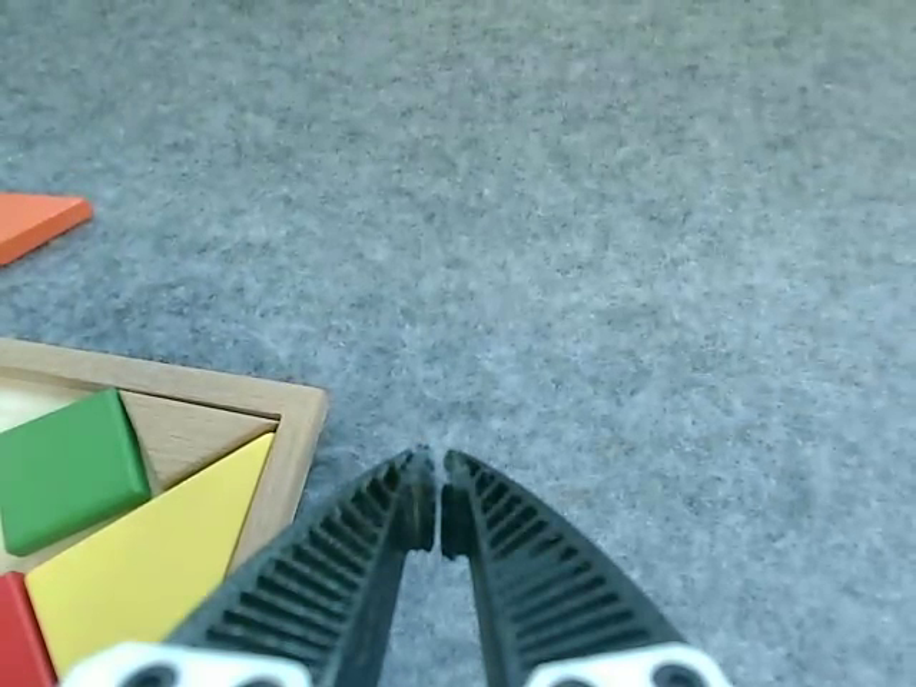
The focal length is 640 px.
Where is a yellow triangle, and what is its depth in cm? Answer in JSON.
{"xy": [125, 586], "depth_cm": 15.9}
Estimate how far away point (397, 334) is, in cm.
20.5
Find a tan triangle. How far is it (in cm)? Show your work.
Location: (182, 437)
Edges: (185, 477), (199, 406)
Apparent size = √((199 − 185)² + (477 − 406)²) = 72 px
Physical size ≈ 2.0 cm
Distance from the camera = focal length × physical size / apparent size = 640 × 2.0 / 72 = 17.8 cm
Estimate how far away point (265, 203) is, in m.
0.232
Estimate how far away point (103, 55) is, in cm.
27.4
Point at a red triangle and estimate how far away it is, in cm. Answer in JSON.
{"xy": [33, 221], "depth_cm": 21.8}
